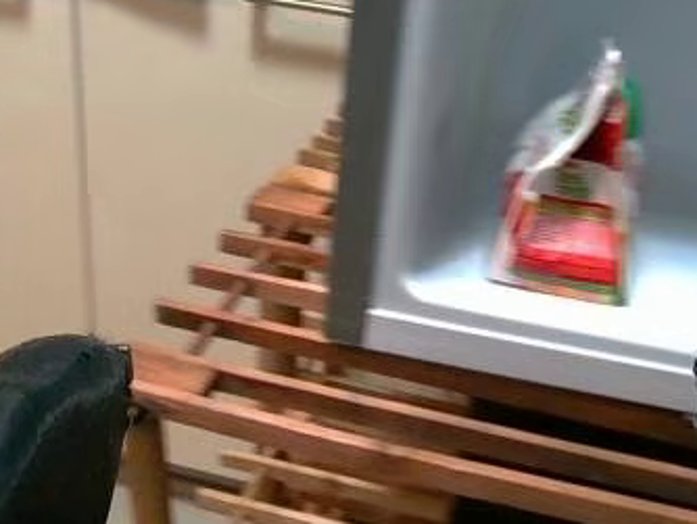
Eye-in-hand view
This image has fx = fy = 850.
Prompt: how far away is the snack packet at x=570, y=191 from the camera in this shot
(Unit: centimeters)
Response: The depth is 40cm.

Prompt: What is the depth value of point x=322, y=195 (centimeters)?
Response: I'd estimate 59cm.

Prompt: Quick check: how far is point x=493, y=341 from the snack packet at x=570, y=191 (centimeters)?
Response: Estimated: 8cm.

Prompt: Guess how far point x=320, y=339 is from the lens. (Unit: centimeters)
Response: Roughly 43cm.

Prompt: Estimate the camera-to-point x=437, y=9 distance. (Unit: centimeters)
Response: Around 35cm.

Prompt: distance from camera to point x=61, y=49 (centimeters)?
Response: Approximately 88cm.

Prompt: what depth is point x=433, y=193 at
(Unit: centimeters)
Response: 43cm, roughly.

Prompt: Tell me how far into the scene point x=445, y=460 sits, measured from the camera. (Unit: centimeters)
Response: Estimated at 36cm.

